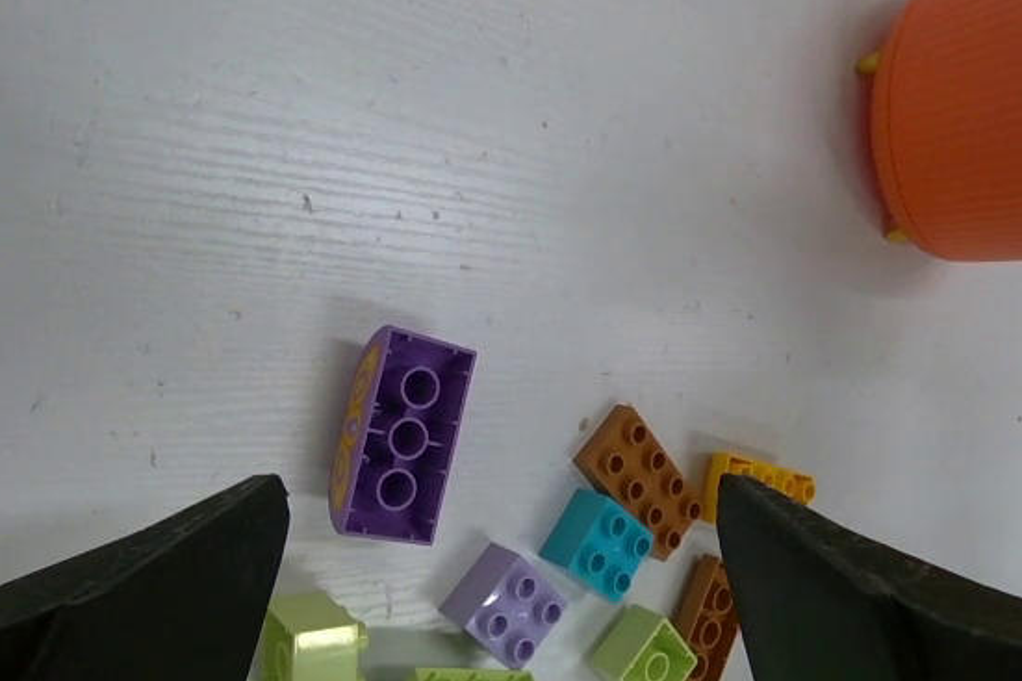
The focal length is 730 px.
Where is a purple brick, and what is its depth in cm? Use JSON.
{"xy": [401, 420], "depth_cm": 22.1}
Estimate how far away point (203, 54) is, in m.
0.202
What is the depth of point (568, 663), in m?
0.294
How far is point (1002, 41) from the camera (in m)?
0.304
